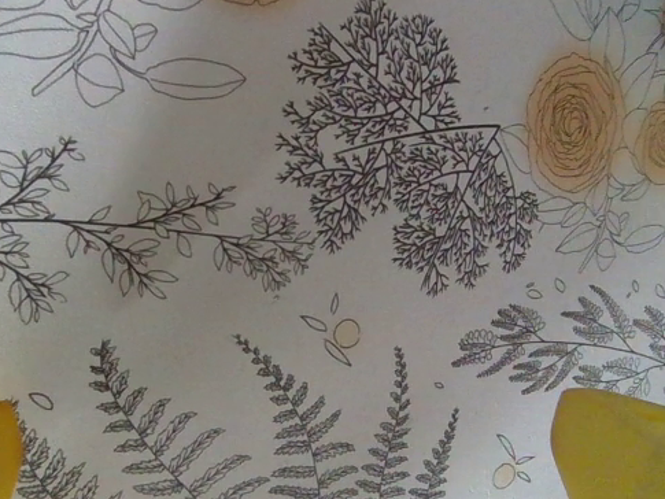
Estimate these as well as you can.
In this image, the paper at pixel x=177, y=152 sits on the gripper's left.
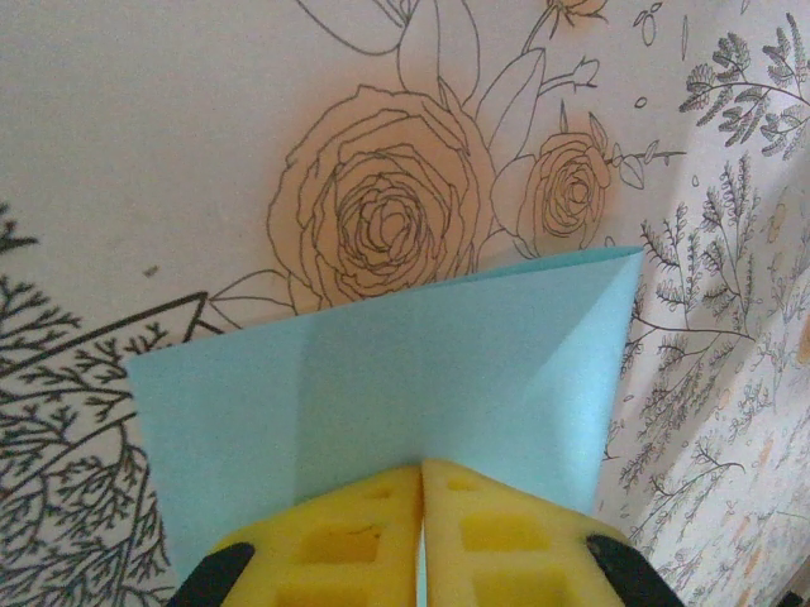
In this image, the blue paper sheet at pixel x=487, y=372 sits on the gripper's right.
